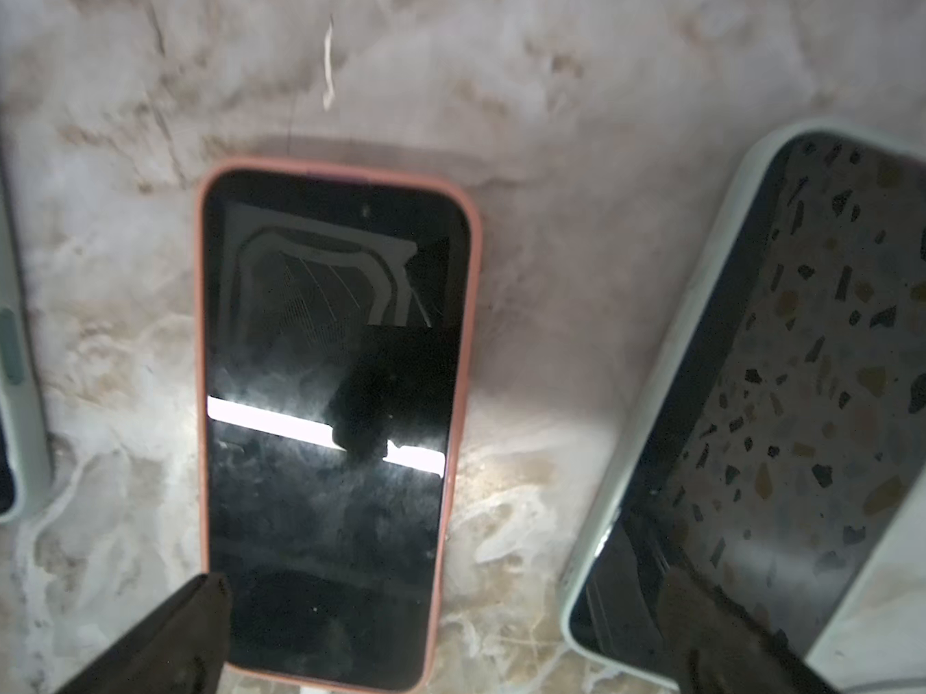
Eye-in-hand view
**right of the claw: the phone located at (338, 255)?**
no

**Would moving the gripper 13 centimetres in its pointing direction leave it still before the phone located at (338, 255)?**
no

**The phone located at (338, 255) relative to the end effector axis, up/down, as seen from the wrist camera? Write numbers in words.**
up by five centimetres

